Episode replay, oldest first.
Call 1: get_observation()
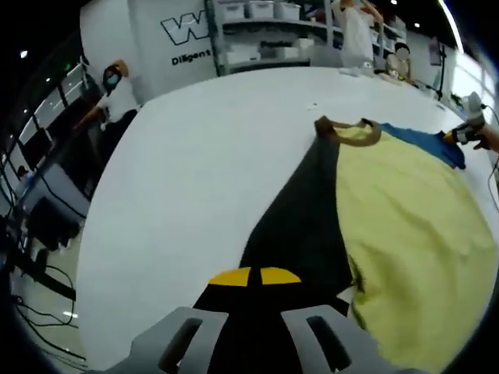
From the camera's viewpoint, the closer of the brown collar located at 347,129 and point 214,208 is point 214,208.
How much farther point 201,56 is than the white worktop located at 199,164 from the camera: 1.55 m.
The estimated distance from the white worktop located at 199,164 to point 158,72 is 2.38 m.
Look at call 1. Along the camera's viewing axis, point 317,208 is 0.15 m out.
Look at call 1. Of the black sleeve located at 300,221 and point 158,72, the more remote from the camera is point 158,72.
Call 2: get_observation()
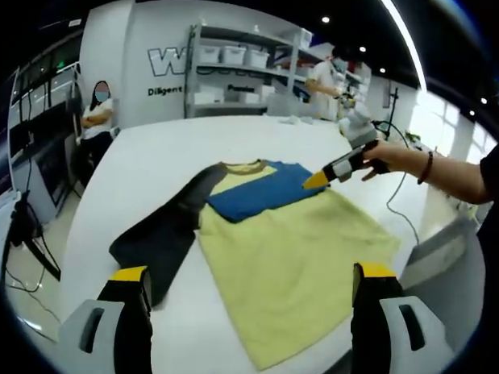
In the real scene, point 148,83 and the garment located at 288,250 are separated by 2.72 m, point to point.
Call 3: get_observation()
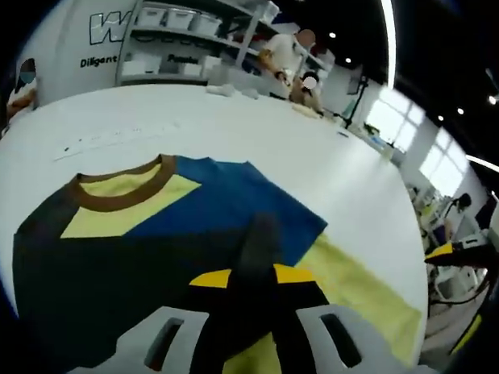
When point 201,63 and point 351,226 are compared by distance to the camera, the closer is point 351,226.
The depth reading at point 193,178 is 0.19 m.
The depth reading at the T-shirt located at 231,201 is 0.18 m.
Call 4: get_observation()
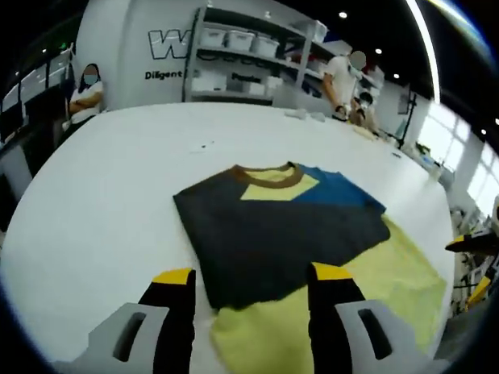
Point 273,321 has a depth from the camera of 0.11 m.
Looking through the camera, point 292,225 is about 0.20 m away.
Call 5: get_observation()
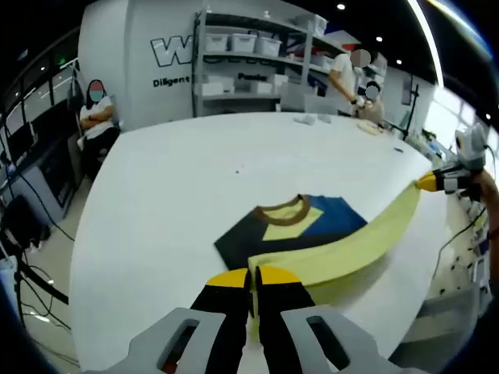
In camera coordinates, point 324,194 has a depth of 0.43 m.
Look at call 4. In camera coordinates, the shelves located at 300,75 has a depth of 2.02 m.
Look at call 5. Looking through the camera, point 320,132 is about 0.86 m away.
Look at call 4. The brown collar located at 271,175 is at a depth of 0.29 m.
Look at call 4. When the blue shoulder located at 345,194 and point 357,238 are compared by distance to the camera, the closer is point 357,238.
